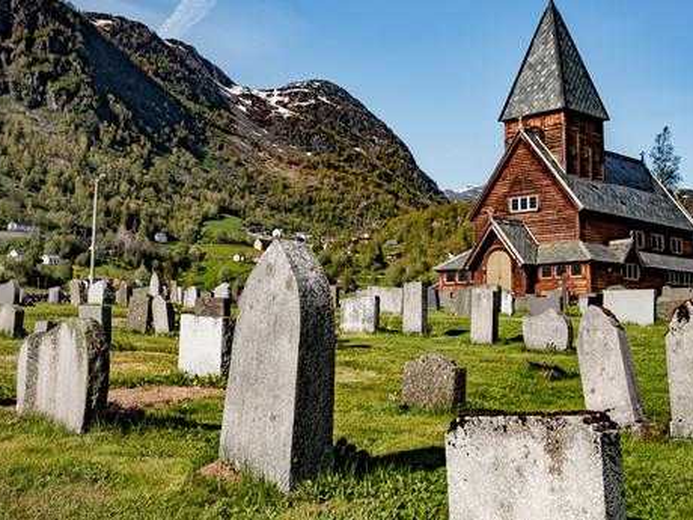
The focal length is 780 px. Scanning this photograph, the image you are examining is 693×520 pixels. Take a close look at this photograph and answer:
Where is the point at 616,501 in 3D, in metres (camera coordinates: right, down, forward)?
(1.55, 1.38, 4.36)

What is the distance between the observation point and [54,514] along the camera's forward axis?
6252 mm

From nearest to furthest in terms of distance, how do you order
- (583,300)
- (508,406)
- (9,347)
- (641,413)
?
(641,413)
(508,406)
(9,347)
(583,300)

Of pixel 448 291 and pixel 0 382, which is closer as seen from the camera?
pixel 0 382

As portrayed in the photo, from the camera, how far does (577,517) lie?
4.43m

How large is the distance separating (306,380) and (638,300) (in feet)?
75.6

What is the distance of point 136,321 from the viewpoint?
23597 millimetres

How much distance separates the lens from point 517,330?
25.0 metres

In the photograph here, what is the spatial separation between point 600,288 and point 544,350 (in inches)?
1062

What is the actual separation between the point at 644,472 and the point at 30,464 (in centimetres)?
598

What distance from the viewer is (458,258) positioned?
49.9 metres

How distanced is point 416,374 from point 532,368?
4.90m

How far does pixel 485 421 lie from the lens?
4.93 meters

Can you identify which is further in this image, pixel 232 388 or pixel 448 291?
pixel 448 291

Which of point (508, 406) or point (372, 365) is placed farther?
point (372, 365)

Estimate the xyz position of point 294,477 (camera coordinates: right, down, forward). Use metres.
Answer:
(-0.44, 1.87, 6.79)

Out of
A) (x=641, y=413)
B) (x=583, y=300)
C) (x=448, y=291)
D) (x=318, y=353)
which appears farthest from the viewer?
(x=448, y=291)

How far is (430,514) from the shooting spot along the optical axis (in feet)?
19.6

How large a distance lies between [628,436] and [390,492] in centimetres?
437

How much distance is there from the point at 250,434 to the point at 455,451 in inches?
100

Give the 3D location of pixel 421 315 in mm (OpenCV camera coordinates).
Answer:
(2356, 1758, 24485)

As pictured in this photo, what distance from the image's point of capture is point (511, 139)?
53.5m

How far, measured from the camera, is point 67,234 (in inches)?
2843
